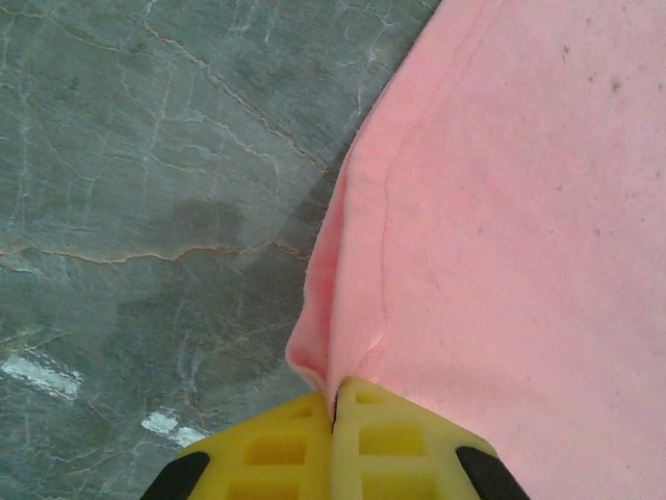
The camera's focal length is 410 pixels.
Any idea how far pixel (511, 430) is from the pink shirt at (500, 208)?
0.099m
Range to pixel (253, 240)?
0.148m
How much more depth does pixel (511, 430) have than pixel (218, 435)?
0.111m
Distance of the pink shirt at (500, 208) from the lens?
0.176m
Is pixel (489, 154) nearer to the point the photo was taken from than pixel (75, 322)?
no
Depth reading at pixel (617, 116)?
0.197m
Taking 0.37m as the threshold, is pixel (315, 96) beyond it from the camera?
no
